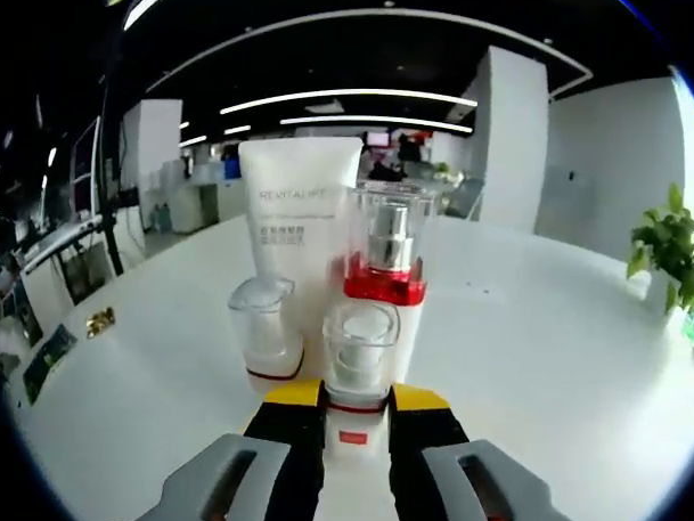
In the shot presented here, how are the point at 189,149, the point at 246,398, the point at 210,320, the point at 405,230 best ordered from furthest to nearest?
the point at 189,149 → the point at 210,320 → the point at 246,398 → the point at 405,230

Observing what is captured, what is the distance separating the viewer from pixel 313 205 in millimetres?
107

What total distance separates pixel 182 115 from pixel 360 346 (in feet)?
16.736

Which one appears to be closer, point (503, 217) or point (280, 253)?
point (280, 253)

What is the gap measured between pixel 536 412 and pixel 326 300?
0.215 metres

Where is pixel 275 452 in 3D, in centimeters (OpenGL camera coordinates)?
(-2.1, -5.3, -4.9)

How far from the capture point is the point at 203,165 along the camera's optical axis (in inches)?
100.93

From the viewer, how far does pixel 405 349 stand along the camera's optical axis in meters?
0.107

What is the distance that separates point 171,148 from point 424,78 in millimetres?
4369

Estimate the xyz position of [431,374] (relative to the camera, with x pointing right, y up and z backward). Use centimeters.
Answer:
(7.8, -10.5, -19.6)

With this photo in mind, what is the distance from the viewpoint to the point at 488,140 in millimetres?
1953

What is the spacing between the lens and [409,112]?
12.549ft

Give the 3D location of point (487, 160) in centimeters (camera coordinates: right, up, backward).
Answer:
(141.5, 105.0, -201.8)

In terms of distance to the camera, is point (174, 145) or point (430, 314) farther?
point (174, 145)

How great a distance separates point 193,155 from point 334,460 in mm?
4951

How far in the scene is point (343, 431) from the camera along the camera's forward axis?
97 mm

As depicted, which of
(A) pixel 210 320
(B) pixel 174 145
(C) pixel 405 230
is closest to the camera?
(C) pixel 405 230

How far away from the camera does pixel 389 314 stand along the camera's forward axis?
0.303ft

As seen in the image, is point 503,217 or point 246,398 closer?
point 246,398

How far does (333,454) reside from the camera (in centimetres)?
10.5

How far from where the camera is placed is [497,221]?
221.2 cm

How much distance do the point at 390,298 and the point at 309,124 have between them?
16.413ft

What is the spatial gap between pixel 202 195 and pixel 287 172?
11.460ft
